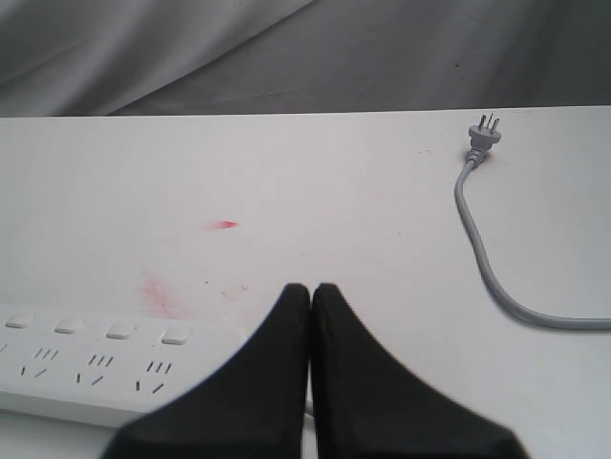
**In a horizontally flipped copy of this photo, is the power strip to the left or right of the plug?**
right

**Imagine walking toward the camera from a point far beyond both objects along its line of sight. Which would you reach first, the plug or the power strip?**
the plug

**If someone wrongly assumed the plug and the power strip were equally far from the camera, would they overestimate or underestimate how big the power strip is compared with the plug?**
overestimate

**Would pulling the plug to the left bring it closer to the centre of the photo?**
yes

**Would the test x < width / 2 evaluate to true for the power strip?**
yes

